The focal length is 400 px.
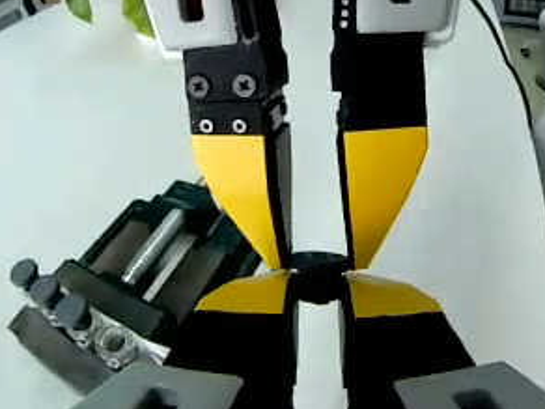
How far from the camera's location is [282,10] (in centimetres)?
65.6

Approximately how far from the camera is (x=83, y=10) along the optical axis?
0.499 m

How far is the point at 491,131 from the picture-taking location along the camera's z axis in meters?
0.336

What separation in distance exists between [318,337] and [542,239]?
6.73 inches

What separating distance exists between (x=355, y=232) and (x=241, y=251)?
152mm

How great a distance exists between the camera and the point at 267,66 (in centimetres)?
9.4

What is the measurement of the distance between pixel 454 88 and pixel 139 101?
374mm

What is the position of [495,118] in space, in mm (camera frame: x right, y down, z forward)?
(226, -78, 349)

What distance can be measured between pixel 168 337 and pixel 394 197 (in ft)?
0.484

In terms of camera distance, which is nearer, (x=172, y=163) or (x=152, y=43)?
(x=172, y=163)

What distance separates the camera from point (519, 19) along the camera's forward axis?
2102 mm

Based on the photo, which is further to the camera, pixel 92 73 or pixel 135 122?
pixel 92 73

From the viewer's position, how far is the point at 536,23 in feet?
6.791

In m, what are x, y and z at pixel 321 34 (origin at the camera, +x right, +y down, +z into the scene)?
(0.073, -0.253, 0.549)

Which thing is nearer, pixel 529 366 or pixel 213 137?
pixel 213 137

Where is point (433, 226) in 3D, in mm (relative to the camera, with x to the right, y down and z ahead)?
(114, 20, 268)

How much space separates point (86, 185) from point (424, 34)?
33.6 cm

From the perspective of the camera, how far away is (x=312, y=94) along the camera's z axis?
0.421 m

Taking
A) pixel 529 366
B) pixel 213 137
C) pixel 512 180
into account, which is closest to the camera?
pixel 213 137

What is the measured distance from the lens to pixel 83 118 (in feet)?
1.433

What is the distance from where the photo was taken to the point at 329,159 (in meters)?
0.337

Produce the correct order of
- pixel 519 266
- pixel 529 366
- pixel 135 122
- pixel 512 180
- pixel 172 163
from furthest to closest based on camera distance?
pixel 135 122 > pixel 172 163 > pixel 512 180 > pixel 519 266 > pixel 529 366

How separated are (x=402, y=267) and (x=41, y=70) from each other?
646mm
